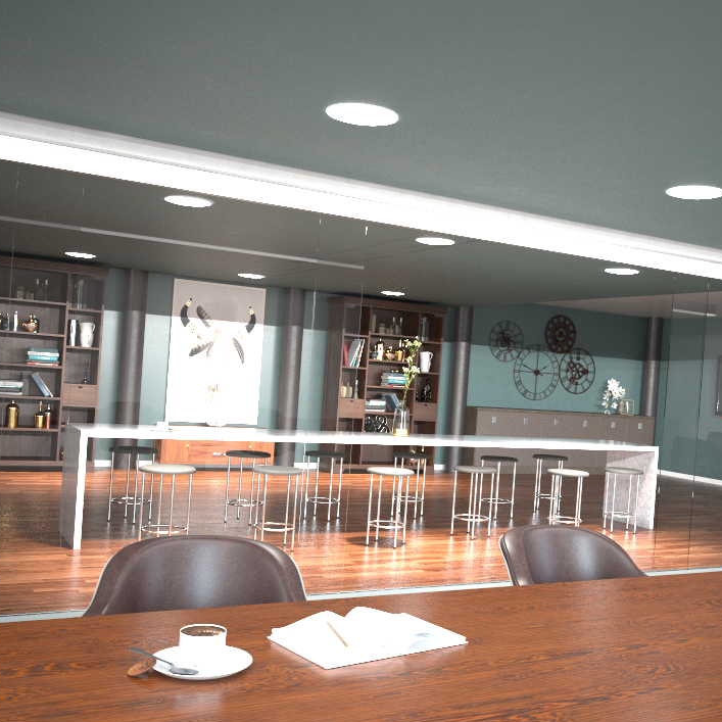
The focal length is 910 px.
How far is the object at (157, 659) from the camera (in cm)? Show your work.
Edge pixels: (129, 670), (197, 670)
Actual span ≈ 9.8 cm
Span in pixels = 197 − 129 = 68 px
Depth = focal length × actual span ÷ span in pixels = 910 × 9.8 ÷ 68 = 131.1 cm
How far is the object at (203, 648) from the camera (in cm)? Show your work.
Edge pixels: (154, 655), (251, 656)
Actual span ≈ 14.2 cm
Span in pixels = √((251 − 154)² + (656 − 655)²) = 97 px
Depth = focal length × actual span ÷ span in pixels = 910 × 14.2 ÷ 97 = 133.2 cm
